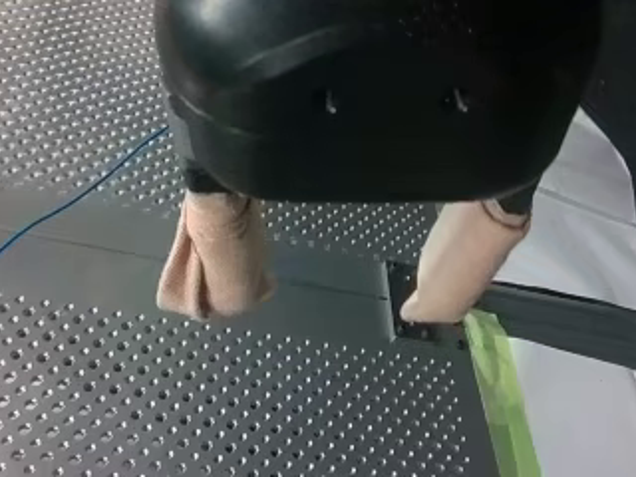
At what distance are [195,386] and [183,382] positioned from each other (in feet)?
0.036

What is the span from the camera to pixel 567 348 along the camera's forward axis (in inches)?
28.12

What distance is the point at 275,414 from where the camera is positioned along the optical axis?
20.94 inches

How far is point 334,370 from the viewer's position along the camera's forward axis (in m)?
0.581

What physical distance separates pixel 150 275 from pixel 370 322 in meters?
0.229

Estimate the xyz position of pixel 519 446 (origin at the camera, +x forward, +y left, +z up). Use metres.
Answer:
(0.598, -0.200, -0.206)

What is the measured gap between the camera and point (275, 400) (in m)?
0.540

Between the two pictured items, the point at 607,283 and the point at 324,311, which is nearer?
the point at 324,311

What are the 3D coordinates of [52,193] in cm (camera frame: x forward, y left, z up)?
(58.5, 25.7, 4.3)

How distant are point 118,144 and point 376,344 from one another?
1.146 feet

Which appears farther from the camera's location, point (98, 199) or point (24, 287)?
point (98, 199)

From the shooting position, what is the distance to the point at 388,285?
666 mm

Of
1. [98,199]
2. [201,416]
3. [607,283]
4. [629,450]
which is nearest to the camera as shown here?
[201,416]

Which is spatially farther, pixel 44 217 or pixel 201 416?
pixel 44 217

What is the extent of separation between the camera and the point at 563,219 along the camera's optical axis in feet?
2.855

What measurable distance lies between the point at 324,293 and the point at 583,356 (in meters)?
0.324

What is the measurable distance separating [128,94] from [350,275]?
1.090 feet

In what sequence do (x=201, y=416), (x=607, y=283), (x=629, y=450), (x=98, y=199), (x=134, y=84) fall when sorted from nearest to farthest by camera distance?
(x=201, y=416)
(x=98, y=199)
(x=629, y=450)
(x=134, y=84)
(x=607, y=283)

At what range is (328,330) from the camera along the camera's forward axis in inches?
23.85

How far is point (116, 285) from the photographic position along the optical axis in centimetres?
55.1

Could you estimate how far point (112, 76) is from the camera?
2.338 ft

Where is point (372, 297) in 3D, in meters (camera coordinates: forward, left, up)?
(0.652, -0.059, -0.064)

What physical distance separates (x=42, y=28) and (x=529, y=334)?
0.675 m
